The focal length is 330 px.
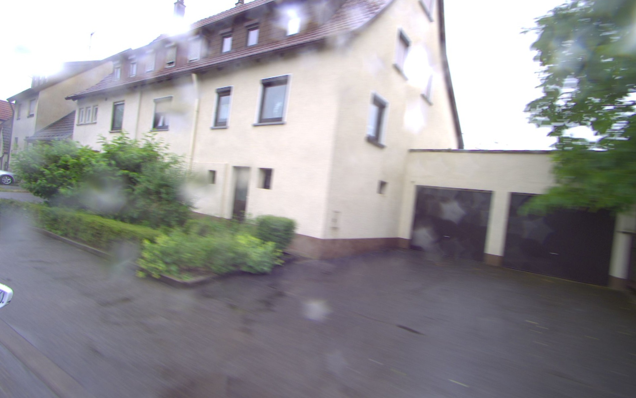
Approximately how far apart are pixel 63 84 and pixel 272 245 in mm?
28046

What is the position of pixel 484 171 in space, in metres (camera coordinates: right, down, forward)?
(5.09, -1.09, 10.07)

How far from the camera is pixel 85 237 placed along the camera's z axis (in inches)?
251

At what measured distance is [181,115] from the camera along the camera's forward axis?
12.0m

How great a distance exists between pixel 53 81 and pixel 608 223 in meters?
32.8

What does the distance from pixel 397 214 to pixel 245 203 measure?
5.04 m

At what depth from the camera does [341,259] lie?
8.29 meters

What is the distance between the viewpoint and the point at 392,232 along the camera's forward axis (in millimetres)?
10978

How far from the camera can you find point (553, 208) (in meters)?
5.35

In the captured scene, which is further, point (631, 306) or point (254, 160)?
point (254, 160)

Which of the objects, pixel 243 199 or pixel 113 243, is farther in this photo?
pixel 243 199

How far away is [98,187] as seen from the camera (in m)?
7.29

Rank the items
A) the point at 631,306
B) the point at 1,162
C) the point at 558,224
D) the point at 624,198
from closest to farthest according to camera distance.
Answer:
the point at 624,198
the point at 631,306
the point at 558,224
the point at 1,162

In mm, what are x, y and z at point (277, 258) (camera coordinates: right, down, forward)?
(-847, 990, 6666)

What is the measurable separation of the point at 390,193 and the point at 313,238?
3759 millimetres

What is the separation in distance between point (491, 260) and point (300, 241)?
5927 mm

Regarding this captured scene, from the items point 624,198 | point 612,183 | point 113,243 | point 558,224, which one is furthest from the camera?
point 558,224

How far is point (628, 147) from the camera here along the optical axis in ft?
17.7

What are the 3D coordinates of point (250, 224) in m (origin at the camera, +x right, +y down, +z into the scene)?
(-1.62, 0.38, 7.71)

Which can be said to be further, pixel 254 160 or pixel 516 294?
pixel 254 160

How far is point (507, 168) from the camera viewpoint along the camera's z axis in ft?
31.9

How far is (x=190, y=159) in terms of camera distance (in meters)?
11.2

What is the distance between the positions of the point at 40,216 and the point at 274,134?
5754 millimetres
